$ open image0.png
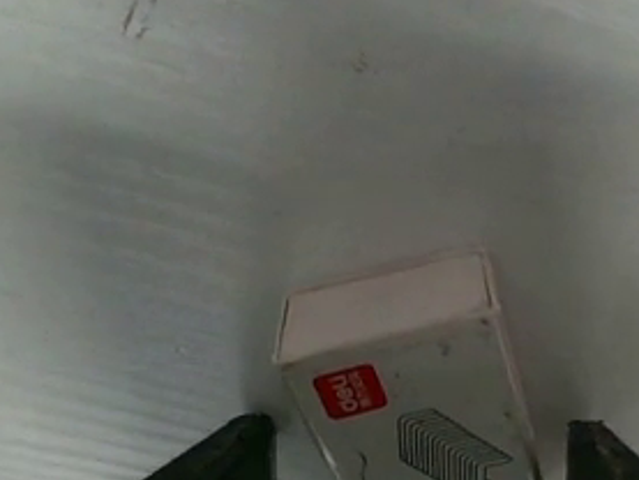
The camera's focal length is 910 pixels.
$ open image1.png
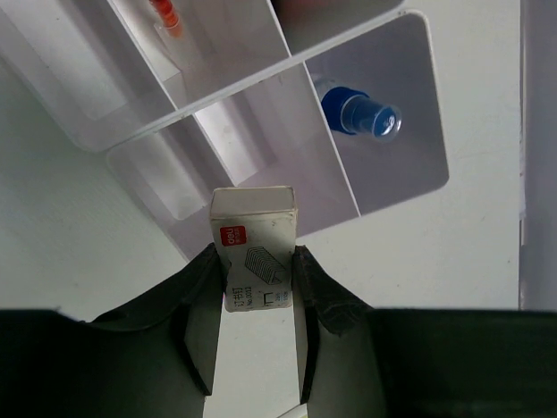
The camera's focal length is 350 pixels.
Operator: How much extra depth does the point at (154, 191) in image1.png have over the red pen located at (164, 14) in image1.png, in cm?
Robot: From the camera, the point at (154, 191) in image1.png is more distant than the red pen located at (164, 14) in image1.png by 7.9 cm.
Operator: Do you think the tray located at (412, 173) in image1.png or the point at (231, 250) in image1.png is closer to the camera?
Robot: Comparing the tray located at (412, 173) in image1.png with the point at (231, 250) in image1.png, the nearer to the camera is the point at (231, 250) in image1.png.
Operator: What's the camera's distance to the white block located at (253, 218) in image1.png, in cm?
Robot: The camera is separated from the white block located at (253, 218) in image1.png by 11.8 cm.
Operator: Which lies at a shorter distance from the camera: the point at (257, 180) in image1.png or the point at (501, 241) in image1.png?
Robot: The nearer to the camera, of the point at (257, 180) in image1.png and the point at (501, 241) in image1.png, is the point at (257, 180) in image1.png.
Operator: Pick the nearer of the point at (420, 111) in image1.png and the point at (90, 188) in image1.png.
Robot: Weighing the point at (420, 111) in image1.png against the point at (90, 188) in image1.png for camera distance, the nearer is the point at (420, 111) in image1.png.
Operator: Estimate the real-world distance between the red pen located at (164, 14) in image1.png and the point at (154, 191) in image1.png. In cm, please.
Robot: Going straight from the red pen located at (164, 14) in image1.png to the point at (154, 191) in image1.png covers 12.3 cm.
